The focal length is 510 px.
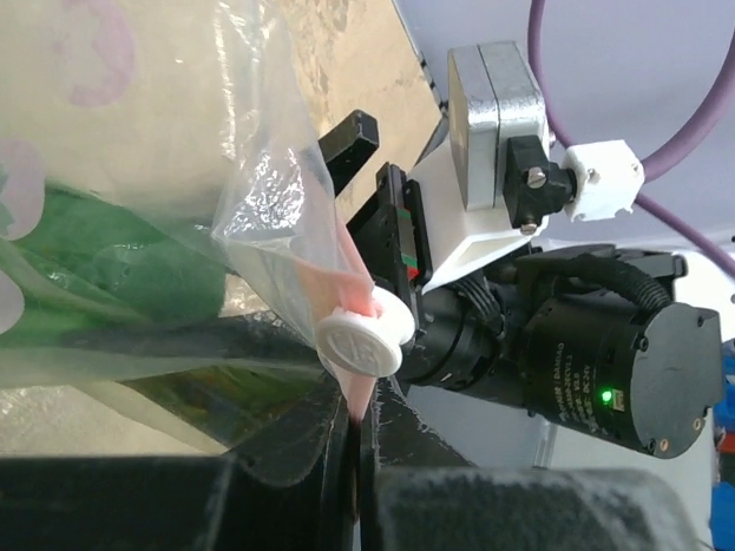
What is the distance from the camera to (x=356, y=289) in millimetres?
118

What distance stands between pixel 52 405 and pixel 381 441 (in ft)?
0.85

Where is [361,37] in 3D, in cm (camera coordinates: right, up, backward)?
(-0.5, 24.1, -51.3)

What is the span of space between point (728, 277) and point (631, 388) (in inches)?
6.23

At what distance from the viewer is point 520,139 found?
0.15 m

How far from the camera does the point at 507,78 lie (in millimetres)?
150

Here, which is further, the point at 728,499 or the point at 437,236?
the point at 728,499

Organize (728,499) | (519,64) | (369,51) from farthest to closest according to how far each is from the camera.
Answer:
(728,499) → (369,51) → (519,64)

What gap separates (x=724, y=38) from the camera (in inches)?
19.94

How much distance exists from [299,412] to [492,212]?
105 millimetres

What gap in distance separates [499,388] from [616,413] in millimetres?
62

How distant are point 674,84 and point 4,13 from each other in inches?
24.32

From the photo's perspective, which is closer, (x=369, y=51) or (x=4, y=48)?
(x=4, y=48)

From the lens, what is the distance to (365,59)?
51.6cm

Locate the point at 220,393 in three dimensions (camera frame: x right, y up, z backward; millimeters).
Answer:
(-57, -46, -201)

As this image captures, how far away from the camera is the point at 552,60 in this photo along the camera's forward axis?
0.60 m

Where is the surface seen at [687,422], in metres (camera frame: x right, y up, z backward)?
(0.118, -0.054, -0.181)

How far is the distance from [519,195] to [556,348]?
76mm

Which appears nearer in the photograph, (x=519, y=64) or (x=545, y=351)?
(x=519, y=64)

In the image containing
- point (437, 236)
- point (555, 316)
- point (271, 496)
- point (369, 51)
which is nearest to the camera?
point (271, 496)

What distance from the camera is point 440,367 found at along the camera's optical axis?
8.50 inches

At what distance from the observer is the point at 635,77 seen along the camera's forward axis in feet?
1.88

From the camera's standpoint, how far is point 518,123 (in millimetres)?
144
